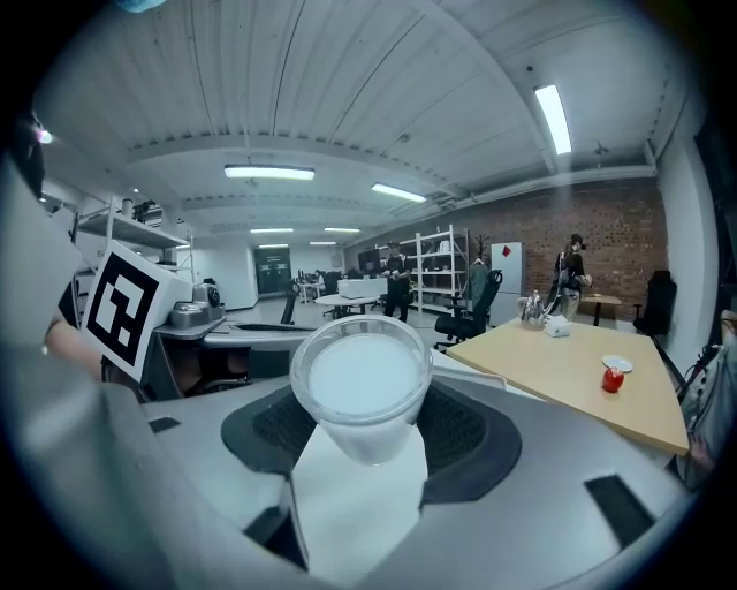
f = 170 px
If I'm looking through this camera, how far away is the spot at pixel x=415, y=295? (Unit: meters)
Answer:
Depth: 4.679 meters.
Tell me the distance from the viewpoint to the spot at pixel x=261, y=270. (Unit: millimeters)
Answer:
5886 millimeters.
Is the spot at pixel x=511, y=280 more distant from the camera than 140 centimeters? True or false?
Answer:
True
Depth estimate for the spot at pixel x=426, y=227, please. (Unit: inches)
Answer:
Looks like 176.7 inches.
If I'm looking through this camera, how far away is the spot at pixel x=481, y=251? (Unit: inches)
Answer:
I'd say 112.7 inches.
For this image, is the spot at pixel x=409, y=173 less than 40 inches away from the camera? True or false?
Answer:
False
